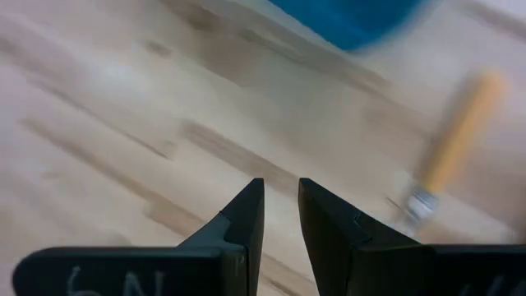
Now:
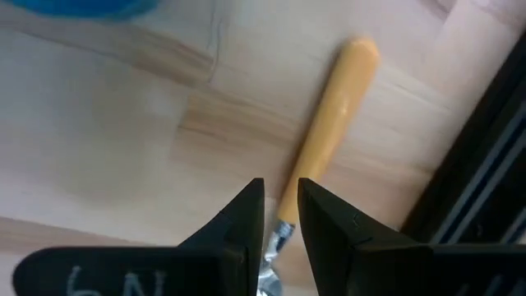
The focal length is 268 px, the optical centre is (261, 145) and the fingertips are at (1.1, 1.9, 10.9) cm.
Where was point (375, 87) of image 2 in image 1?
[500, 106]
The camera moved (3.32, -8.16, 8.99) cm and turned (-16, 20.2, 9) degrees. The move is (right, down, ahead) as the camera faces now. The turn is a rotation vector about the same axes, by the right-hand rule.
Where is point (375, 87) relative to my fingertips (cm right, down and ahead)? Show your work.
Same point in image 1: (500, 106)
Lens distortion: small
Corrected for the turn = (500, 106) rotated by (16, -20.2, -9) degrees = (367, 14)
Shift in y = 14 − 87 = -73 px
Pixels from centre = 14 − 145 = -131 px
Depth = (focal length × move down − pixels from centre × move ahead) / shift = (268 × (-8.16) − (-131) × 8.99) / (-73) = (-2186.88 − (-1177.69)) / (-73) = -1009.19 / (-73) = 13.8 cm
Right of the camera = (x − centre x) × depth / focal length = (375 − 261) × 13.8 / 268 = 5.9 cm
Down from the camera = (y − centre y) × depth / focal length = (87 − 145) × 13.8 / 268 = -3.0 cm
From the fingertips = (right, down, depth) − fingertips = (5.9, -3.0, 13.8) − (1.1, 1.9, 10.9) = (4.8, -4.9, 2.9) cm
Between the fingers? no
